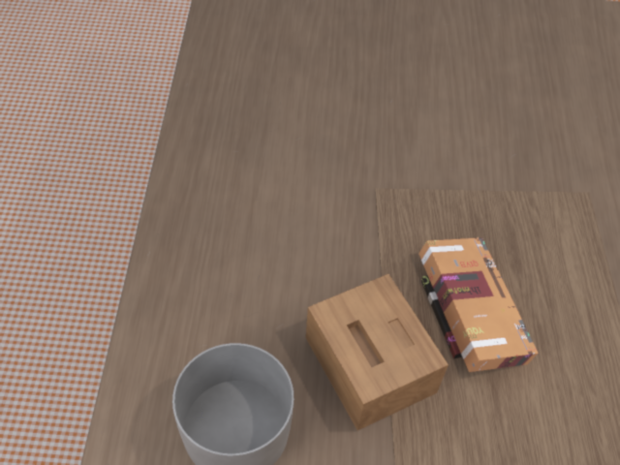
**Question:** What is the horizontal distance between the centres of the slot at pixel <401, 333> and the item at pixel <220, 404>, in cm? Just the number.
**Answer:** 18.4

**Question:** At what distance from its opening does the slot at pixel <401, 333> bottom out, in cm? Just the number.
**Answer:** 0.3

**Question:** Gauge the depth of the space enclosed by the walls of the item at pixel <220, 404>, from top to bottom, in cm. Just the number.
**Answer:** 7.5

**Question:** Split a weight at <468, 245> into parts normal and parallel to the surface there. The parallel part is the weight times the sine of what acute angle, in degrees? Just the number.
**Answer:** 14

